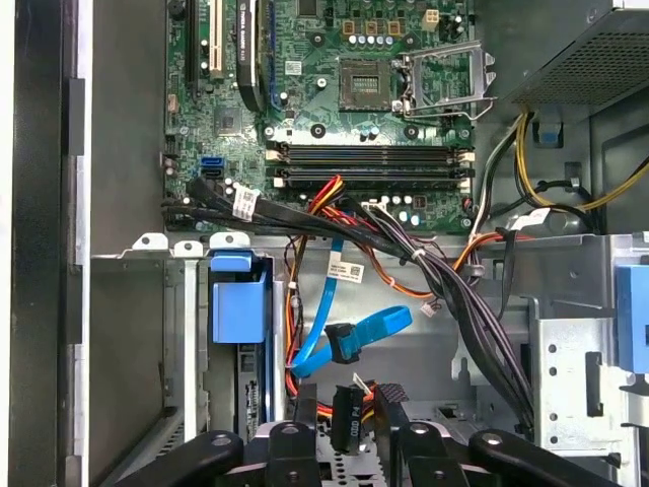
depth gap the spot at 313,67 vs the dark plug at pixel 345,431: 169 mm
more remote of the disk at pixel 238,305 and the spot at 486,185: the spot at 486,185
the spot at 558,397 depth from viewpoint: 175 mm
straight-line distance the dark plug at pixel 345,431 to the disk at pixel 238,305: 67 mm
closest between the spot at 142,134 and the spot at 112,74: the spot at 112,74
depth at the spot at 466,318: 225 mm
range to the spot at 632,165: 299 mm
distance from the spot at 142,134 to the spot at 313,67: 144 mm
